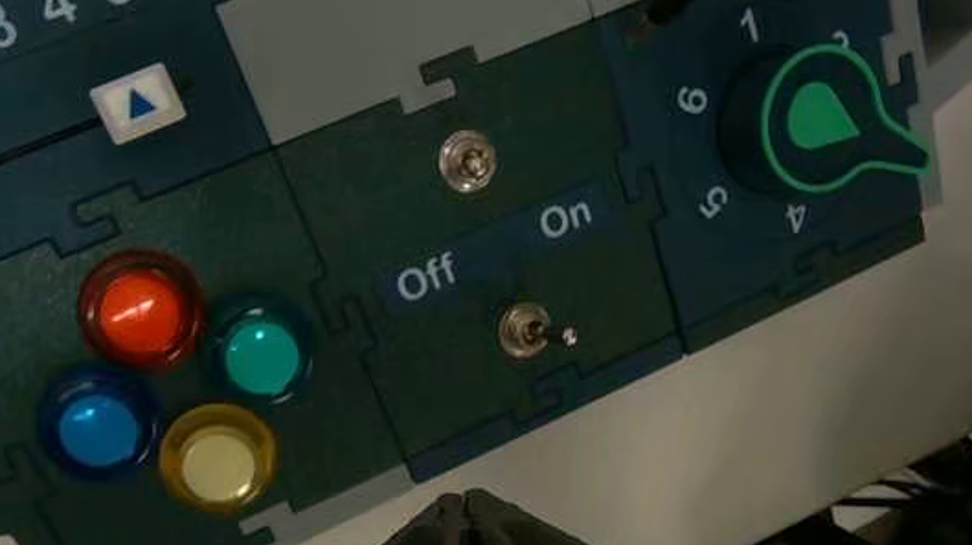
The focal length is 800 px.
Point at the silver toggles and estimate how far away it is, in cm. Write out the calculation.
Position in the image: (467, 162)
Edge pixels: (467, 131), (467, 193)
Apparent span = 193 - 131 = 62 px
True span ≈ 1.7 cm
Distance = focal length × true span / apparent span = 800 × 1.7 / 62 = 21.9 cm
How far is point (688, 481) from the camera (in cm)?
38.4
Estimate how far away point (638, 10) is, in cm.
23.0
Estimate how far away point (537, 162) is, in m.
0.23
